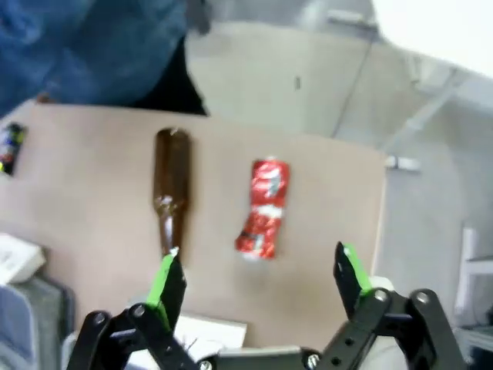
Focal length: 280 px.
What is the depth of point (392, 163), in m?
1.276
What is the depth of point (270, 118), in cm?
134.3
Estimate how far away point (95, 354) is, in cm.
7.2
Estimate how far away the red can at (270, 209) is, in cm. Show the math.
Real size: about 4.3 cm
Edge pixels: (251, 205), (284, 213)
Size in pixels = sqrt((284 - 251)^2 + (213 - 205)^2) = 34 px
Distance = focal length * real size / size in pixels = 280 * 4.3 / 34 = 35.4 cm
